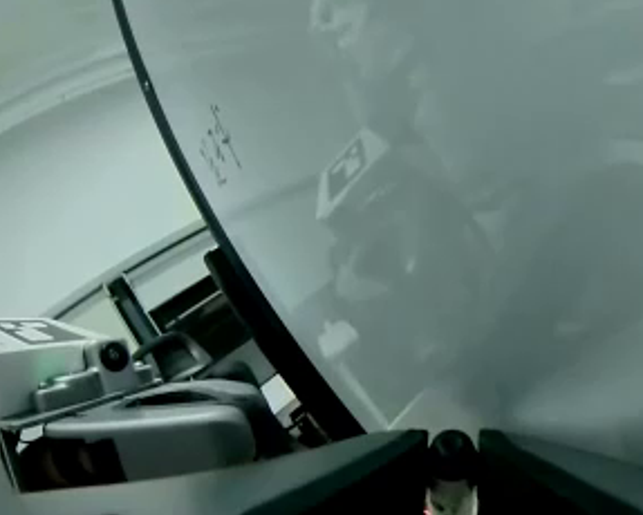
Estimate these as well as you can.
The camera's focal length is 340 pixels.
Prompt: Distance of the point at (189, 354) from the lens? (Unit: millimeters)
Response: Maybe 1256 mm.

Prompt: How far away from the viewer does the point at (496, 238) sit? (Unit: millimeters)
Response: About 60 mm from the camera.

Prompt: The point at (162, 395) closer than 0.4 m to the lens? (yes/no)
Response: Yes.

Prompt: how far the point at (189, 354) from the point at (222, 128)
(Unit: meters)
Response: roughly 1.256 m

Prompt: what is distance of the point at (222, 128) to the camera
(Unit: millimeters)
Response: Around 147 mm.

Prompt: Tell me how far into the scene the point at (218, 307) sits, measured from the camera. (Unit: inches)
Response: The depth is 93.5 in.

